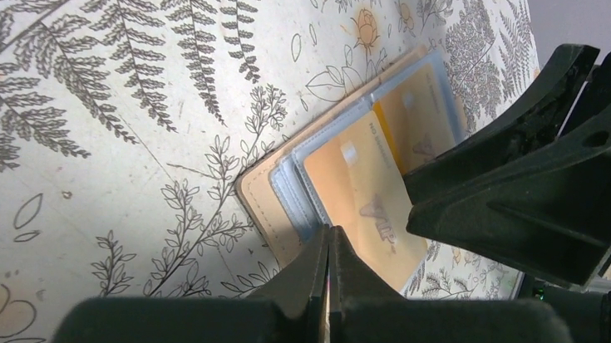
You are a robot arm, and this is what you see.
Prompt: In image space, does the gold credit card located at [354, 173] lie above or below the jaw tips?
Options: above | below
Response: above

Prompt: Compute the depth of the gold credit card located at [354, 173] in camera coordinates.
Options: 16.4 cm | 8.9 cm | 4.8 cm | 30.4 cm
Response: 16.4 cm

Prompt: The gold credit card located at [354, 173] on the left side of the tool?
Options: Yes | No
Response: No

